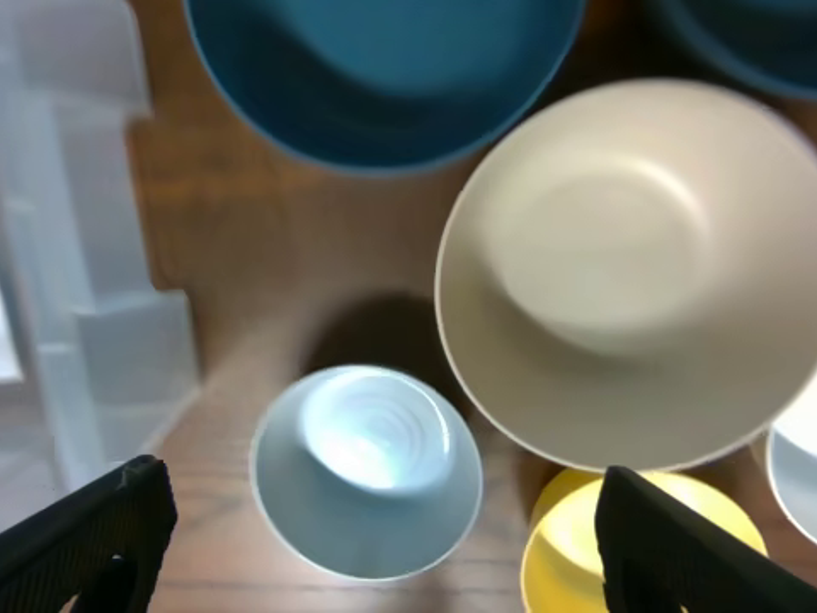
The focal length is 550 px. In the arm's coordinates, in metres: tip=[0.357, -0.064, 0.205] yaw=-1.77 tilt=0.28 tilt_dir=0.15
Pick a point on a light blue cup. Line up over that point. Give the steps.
Light blue cup: pixel (365, 462)
Going straight down, the gripper lands at: (416, 305)
Offset right in the image ≈ -0.028 m
Offset up in the image ≈ -0.097 m
Image right, in the arm's axes = (cos(yaw), sin(yaw)) = (cos(-1.77), sin(-1.77)) = (-0.198, -0.980)
Image up, in the arm's axes = (-sin(yaw), cos(yaw)) = (0.980, -0.198)
Move = offset right × image right + offset up × image up = -0.028 × (-0.198, -0.980) + (-0.097) × (0.980, -0.198) = (-0.090, 0.047) m
Goal = tip + move = (0.357, -0.064) + (-0.090, 0.047) = (0.267, -0.017) m
Length of the move = √((-0.090)² + 0.047²) = 0.102 m
Already lined up (within 0.02 m)? 0.102 ≥ 0.02, so no
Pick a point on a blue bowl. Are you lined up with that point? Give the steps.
Blue bowl: pixel (378, 84)
Going straight down, the gripper lands at: (416, 305)
Offset right in the image ≈ -0.021 m
Offset up in the image ≈ 0.116 m
Image right, in the arm's axes = (cos(yaw), sin(yaw)) = (cos(-1.77), sin(-1.77)) = (-0.198, -0.980)
Image up, in the arm's axes = (-sin(yaw), cos(yaw)) = (0.980, -0.198)
Move = offset right × image right + offset up × image up = -0.021 × (-0.198, -0.980) + 0.116 × (0.980, -0.198) = (0.118, -0.002) m
Goal = tip + move = (0.357, -0.064) + (0.118, -0.002) = (0.475, -0.066) m
Length of the move = √(0.118² + (-0.002)²) = 0.118 m
Lined up (within 0.02 m)? 0.118 ≥ 0.02, so no
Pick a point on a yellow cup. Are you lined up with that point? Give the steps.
Yellow cup: pixel (560, 562)
Going straight down, the gripper lands at: (416, 305)
Offset right in the image ≈ 0.088 m
Offset up in the image ≈ -0.152 m
Image right, in the arm's axes = (cos(yaw), sin(yaw)) = (cos(-1.77), sin(-1.77)) = (-0.198, -0.980)
Image up, in the arm's axes = (-sin(yaw), cos(yaw)) = (0.980, -0.198)
Move = offset right × image right + offset up × image up = 0.088 × (-0.198, -0.980) + (-0.152) × (0.980, -0.198) = (-0.166, -0.056) m
Goal = tip + move = (0.357, -0.064) + (-0.166, -0.056) = (0.191, -0.120) m
Length of the move = √((-0.166)² + (-0.056)²) = 0.175 m
Lined up (within 0.02 m)? 0.175 ≥ 0.02, so no
